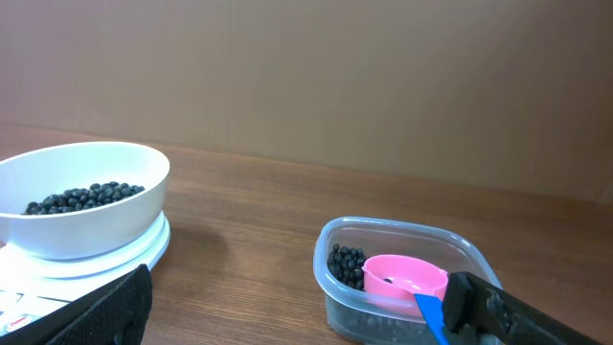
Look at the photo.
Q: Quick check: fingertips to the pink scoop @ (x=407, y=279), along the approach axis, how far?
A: I'd say 0.166 m.
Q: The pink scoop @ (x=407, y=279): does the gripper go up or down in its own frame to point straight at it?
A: Move the gripper down.
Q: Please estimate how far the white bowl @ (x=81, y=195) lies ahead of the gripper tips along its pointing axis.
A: That'd be 0.235 m.
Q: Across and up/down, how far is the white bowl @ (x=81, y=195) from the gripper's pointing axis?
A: You'd move 0.254 m left and 0.100 m down.
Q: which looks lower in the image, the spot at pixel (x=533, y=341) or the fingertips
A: The spot at pixel (x=533, y=341) is lower in the image.
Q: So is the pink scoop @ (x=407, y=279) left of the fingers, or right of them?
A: Right, as far as I can tell.
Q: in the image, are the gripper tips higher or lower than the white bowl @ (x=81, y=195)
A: In the image, the gripper tips appear lower than the white bowl @ (x=81, y=195).
